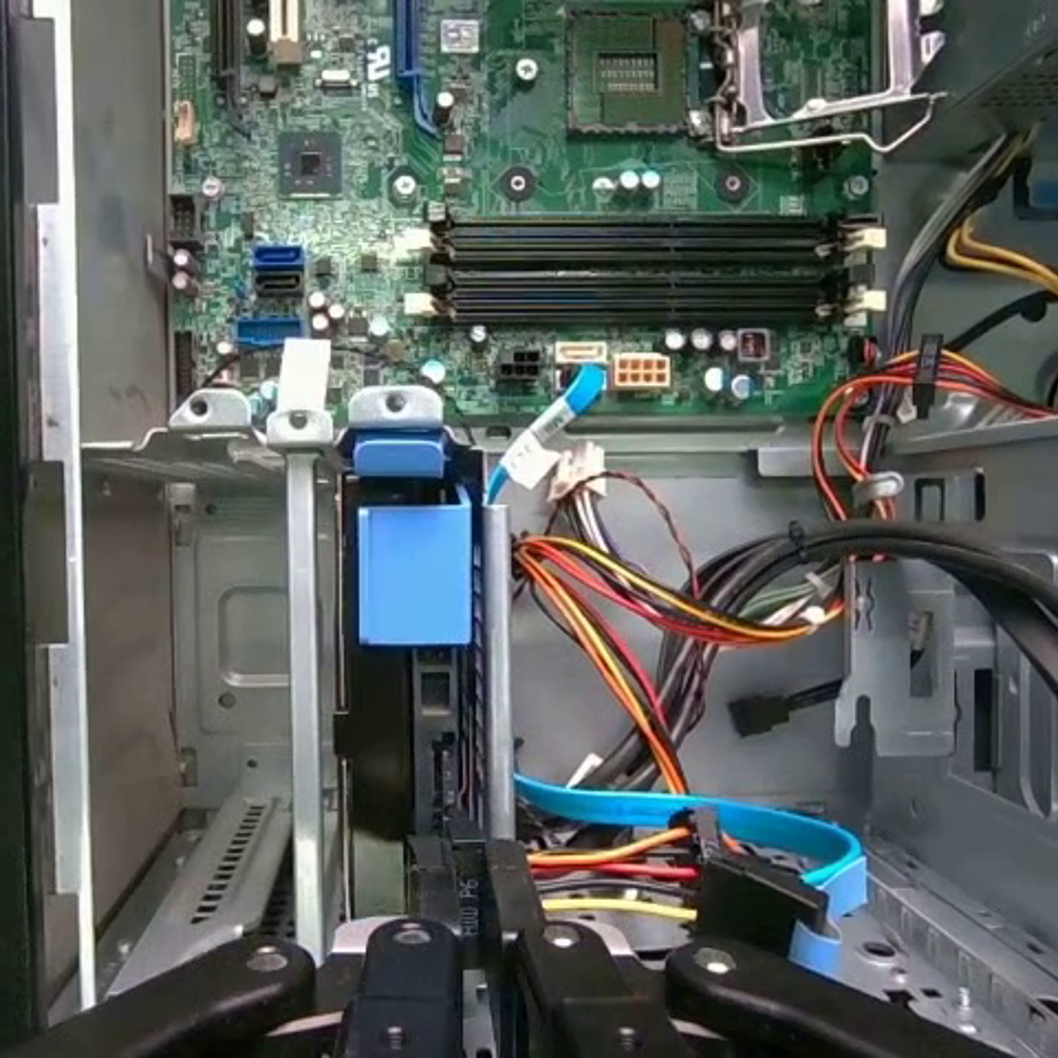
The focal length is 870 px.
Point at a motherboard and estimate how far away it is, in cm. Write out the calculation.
Position in the image: (474, 192)
Opposite edges: (170, 210), (871, 210)
Size in pixels = 871 - 170 = 701 px
True size ≈ 24.5 cm
Distance = focal length * true size / size in pixels = 870 * 24.5 / 701 = 30.4 cm
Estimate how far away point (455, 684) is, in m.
0.171
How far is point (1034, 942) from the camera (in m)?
0.233
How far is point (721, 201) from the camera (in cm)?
30.5
